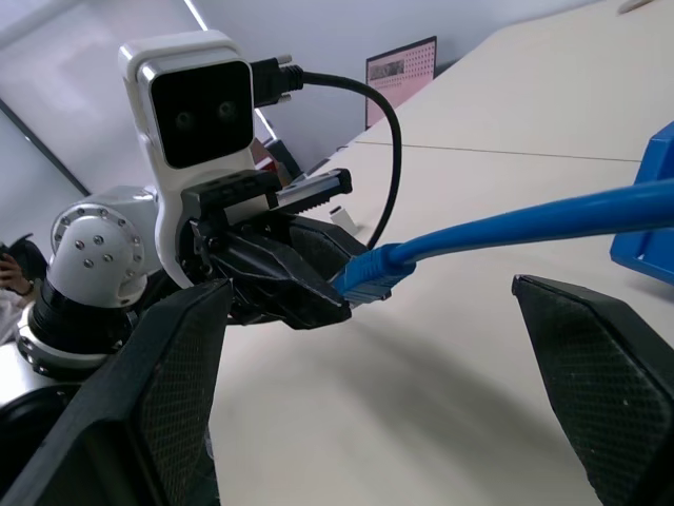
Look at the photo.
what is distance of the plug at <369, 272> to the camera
103mm.
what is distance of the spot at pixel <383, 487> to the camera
220mm.
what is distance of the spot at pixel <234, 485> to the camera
275mm.
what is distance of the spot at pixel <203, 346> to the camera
79mm.
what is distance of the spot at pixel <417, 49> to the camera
1006mm.
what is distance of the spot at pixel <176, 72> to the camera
145mm.
